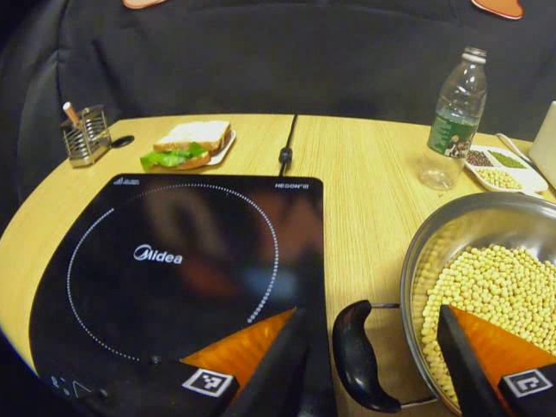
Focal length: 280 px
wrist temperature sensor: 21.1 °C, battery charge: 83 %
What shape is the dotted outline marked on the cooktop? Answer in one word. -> Circle
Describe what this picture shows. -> A gripper reaches over a wooden table with a black Midea induction cooktop, a metal pot of yellow beans, a sandwich, a plastic bottle, a metal utensil holder and a divided tray of beans.
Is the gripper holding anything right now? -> No, the gripper's fingers are open and don't appear to be holding anything.
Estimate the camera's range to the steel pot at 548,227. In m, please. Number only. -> 0.18
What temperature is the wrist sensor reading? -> The wrist sensor is reading 21.1 °C.
